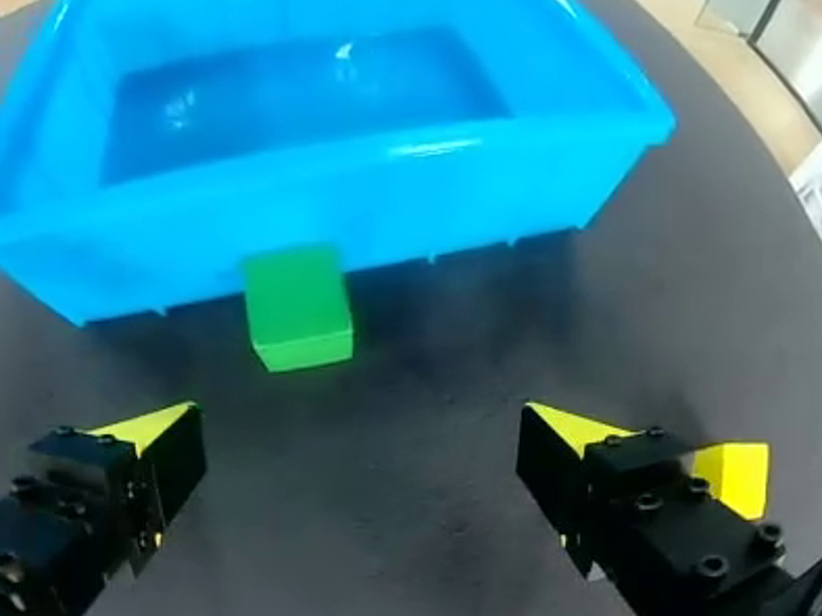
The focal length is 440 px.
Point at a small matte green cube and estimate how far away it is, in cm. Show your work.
Position in the image: (299, 308)
Opposite edges: (246, 318), (349, 301)
Size in the image = √((349 − 246)² + (318 − 301)²) = 104 px
Actual size ≈ 3.0 cm
Distance = focal length × actual size ÷ size in the image = 440 × 3.0 ÷ 104 = 12.7 cm
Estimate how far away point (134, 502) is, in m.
0.064
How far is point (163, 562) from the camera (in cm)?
10.6
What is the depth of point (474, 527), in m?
0.118
